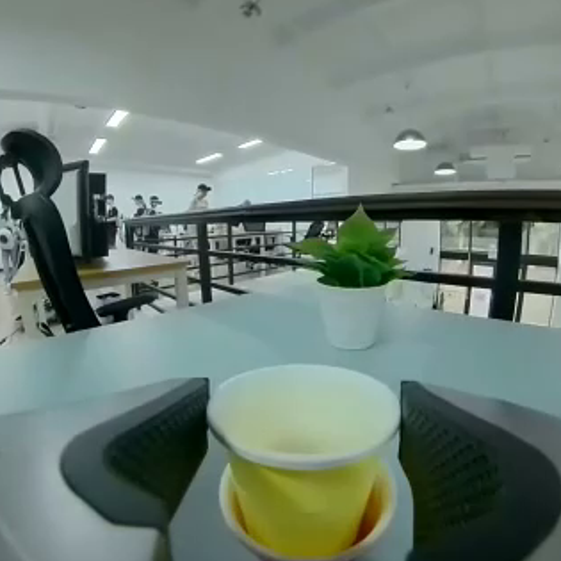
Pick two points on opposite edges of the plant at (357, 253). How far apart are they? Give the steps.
True size ≈ 12.0 cm
Endpoints: (321, 274), (392, 234)
Apparent size = √((392 − 321)² + (274 − 234)²) = 81 px
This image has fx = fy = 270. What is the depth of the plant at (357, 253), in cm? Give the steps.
Distance from the camera = focal length × true size / apparent size = 270 × 12.0 / 81 = 40.0 cm
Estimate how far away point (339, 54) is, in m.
3.67
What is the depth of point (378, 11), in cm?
269.5
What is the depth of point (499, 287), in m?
0.61
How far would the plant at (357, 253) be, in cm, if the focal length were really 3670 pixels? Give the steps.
Distance from the camera = focal length × true size / apparent size = 3670 × 12.0 / 81 = 543.7 cm
